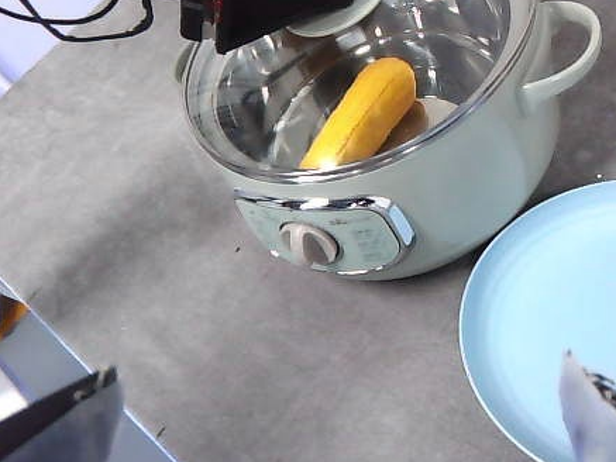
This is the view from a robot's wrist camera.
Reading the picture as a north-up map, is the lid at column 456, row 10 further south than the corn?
No
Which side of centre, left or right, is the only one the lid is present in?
Right
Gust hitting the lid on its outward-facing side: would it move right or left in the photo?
Left
